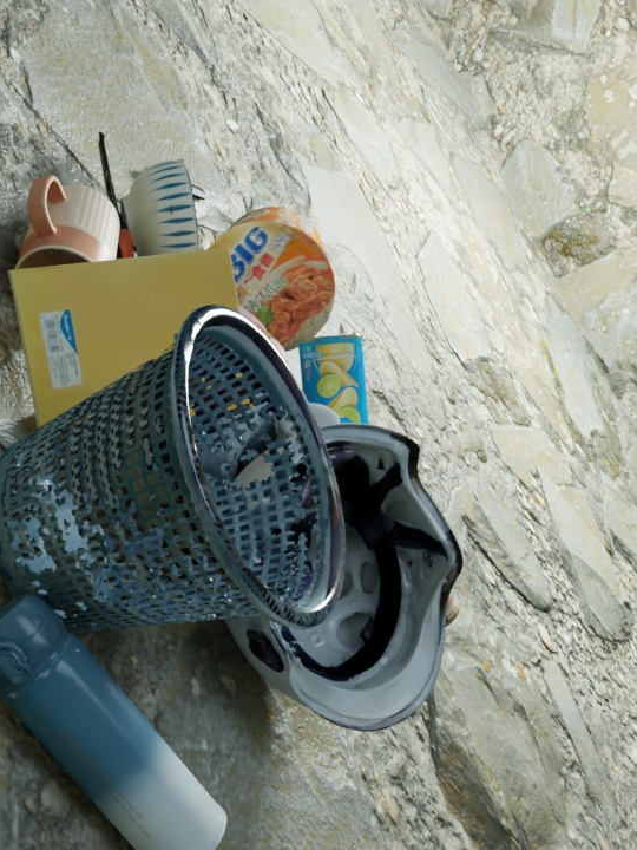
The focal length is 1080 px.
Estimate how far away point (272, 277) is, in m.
1.143
